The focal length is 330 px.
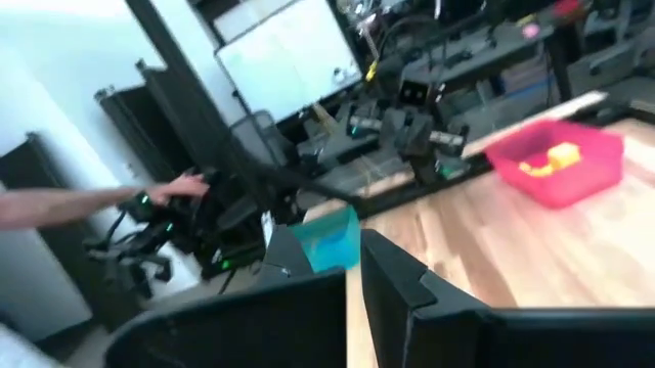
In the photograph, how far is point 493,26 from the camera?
1.318m

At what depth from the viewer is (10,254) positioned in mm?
2998

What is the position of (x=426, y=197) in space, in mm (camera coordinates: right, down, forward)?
(198, 29, 712)

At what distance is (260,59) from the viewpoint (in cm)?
314.4

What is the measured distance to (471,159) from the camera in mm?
723

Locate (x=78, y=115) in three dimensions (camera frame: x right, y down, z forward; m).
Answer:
(-1.935, -0.524, 2.493)

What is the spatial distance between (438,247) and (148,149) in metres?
2.685

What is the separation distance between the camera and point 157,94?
93.65 inches

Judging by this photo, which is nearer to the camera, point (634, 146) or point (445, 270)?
point (445, 270)

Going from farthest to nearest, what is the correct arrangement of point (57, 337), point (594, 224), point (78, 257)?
point (57, 337), point (78, 257), point (594, 224)

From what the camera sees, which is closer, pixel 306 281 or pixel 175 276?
pixel 306 281

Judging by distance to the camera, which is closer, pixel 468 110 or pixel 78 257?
pixel 78 257

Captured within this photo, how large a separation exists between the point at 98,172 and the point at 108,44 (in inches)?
41.03

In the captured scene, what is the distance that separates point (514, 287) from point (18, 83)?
3.259 m

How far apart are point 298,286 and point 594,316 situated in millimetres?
38

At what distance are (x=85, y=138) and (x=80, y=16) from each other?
0.949 metres

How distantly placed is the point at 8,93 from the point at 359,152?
2.787m

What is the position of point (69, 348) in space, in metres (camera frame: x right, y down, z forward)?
(-2.448, 1.516, 3.046)

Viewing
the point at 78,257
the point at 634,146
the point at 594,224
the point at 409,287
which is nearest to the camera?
the point at 409,287

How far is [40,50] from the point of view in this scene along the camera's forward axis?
7.769 feet

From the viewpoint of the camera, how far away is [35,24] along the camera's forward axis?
2.362m

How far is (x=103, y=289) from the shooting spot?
2819mm

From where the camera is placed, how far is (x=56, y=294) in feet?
10.353
